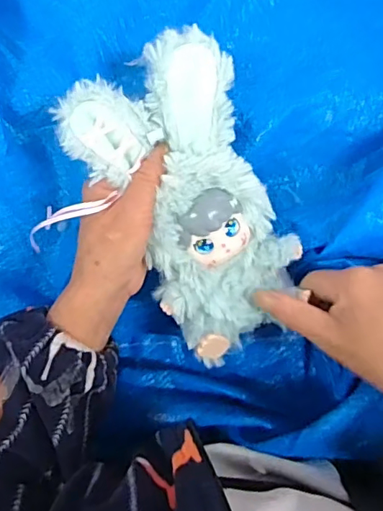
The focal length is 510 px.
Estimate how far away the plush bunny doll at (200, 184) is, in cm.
37.0
